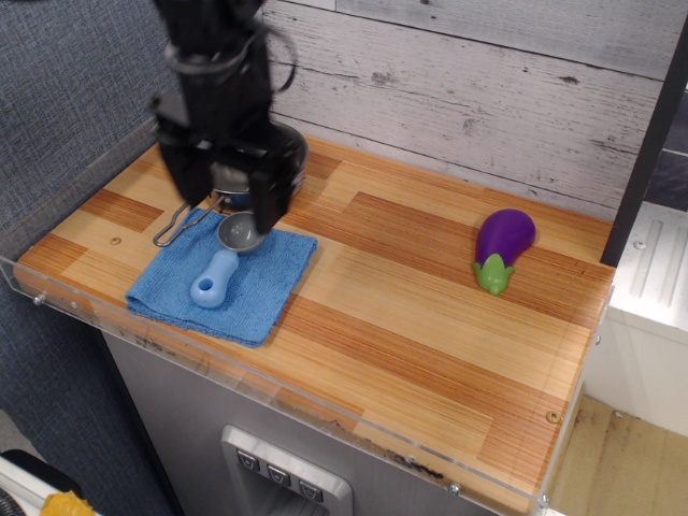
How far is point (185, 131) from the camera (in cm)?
39.1
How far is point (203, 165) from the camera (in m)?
0.412
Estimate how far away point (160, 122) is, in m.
0.390
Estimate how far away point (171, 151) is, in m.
0.383
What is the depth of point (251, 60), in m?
0.348
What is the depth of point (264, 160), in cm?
36.0
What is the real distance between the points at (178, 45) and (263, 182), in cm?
8.2
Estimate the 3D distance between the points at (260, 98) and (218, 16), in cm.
6.4
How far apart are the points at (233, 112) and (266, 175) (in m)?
0.038
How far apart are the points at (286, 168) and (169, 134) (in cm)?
7.8
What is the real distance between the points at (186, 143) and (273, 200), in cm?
6.6
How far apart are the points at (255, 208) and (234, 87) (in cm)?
7.0
